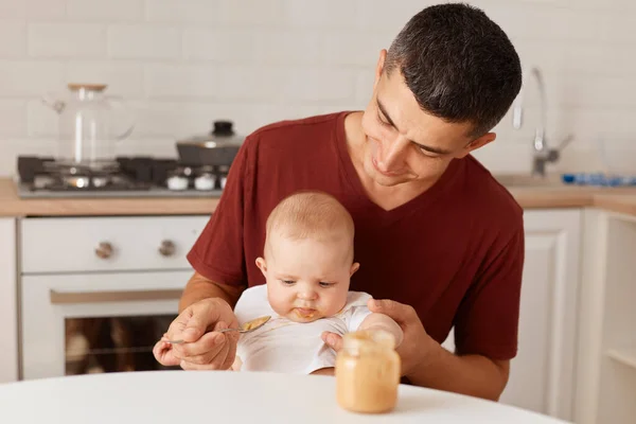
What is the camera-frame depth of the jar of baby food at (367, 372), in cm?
117.4
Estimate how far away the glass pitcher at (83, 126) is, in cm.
284.6
